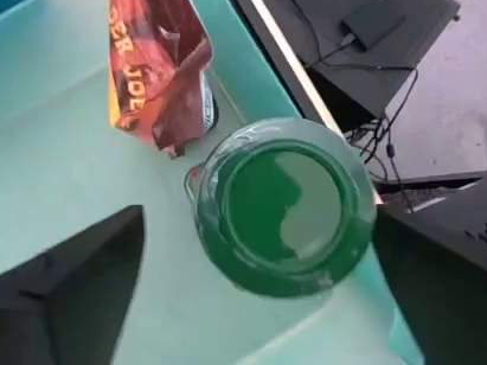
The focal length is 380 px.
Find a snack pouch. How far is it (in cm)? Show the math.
Pixel: (149, 51)
Edge pixels: (109, 46), (211, 46)
Size in the image = 211 - 109 = 102 px
Physical size ≈ 2.6 cm
Distance from the camera = focal length × physical size / size in the image = 380 × 2.6 / 102 = 9.7 cm
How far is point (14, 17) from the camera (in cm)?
13.3
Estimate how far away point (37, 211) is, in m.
0.185
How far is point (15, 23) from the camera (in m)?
0.136
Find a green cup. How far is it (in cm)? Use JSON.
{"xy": [288, 221], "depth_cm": 9.2}
